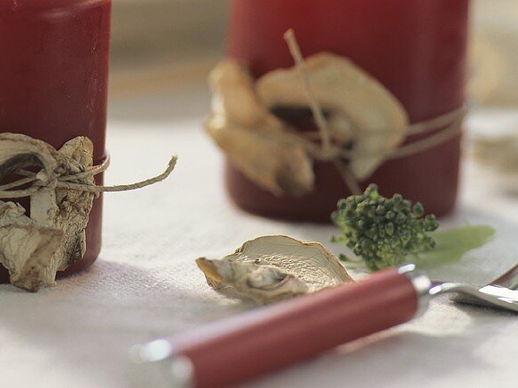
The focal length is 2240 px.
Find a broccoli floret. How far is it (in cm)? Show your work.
Position in the image: (383, 228)
Opposite edges: (332, 220), (434, 239)
Size in pixels = sqrt((434 - 332)^2 + (239 - 220)^2) = 104 px
Actual size: about 2.4 cm
Distance = focal length * actual size / size in pixels = 2240 * 2.4 / 104 = 51.7 cm
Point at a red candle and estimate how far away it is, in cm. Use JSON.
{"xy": [355, 17], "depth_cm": 56.6}
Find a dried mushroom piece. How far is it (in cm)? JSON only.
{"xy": [0, 218], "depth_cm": 49.6}
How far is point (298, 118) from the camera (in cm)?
57.0
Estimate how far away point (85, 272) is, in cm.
51.8
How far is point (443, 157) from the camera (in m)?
0.578
